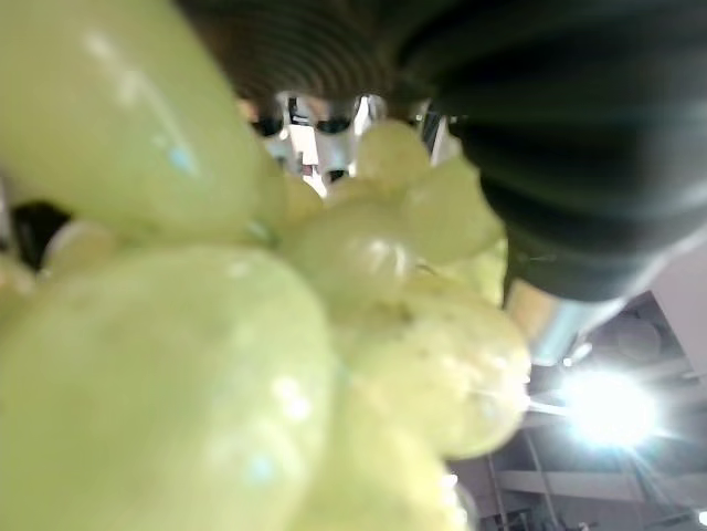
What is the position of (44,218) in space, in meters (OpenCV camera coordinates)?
(-0.109, -0.023, 0.118)

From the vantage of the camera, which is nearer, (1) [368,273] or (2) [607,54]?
(2) [607,54]

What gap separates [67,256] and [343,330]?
5.6 centimetres

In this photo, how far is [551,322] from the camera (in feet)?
0.255

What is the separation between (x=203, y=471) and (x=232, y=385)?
0.041ft

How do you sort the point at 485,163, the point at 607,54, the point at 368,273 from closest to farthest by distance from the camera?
the point at 607,54, the point at 485,163, the point at 368,273

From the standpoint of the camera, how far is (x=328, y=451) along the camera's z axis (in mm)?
62

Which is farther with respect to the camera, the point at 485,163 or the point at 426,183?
the point at 426,183

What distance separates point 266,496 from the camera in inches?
2.11

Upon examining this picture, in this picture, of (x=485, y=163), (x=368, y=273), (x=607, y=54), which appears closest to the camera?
(x=607, y=54)

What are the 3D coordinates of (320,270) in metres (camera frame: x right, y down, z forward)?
(-0.010, -0.004, 0.083)

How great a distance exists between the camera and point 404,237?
0.089m

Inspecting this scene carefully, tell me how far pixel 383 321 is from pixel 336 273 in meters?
0.017

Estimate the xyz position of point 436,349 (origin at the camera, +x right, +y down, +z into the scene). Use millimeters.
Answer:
(16, 13, 71)

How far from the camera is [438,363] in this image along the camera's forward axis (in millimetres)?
70

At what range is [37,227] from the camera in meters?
0.118

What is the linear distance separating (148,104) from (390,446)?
0.069 m

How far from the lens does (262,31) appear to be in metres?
0.071

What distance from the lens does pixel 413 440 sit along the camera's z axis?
0.215 ft

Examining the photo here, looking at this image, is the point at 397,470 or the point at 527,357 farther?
the point at 527,357

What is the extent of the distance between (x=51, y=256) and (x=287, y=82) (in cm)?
6.7

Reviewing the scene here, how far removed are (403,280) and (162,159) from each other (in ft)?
0.188

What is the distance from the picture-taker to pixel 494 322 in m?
0.087
